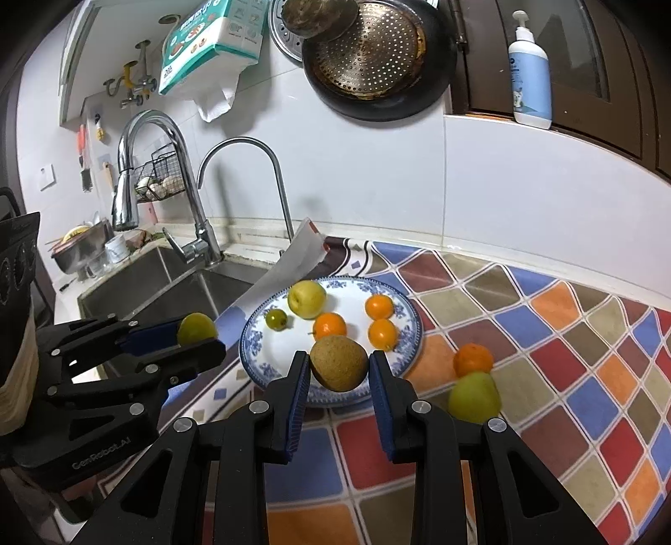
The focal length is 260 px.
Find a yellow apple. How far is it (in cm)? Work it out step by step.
Position in the image: (306, 299)
Endpoints: (306, 280), (306, 320)
Size in pixels = 320 - 280 = 40 px
Real size ≈ 4.9 cm
Distance = focal length * real size / size in pixels = 260 * 4.9 / 40 = 31.9 cm
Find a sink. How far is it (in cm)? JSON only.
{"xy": [176, 285], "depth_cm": 51.2}
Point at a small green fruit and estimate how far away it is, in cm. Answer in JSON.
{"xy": [276, 320], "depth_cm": 31.5}
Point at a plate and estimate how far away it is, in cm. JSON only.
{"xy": [403, 312], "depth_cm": 31.4}
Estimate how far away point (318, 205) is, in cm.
45.8
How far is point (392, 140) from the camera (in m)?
0.327
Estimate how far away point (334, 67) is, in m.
0.256
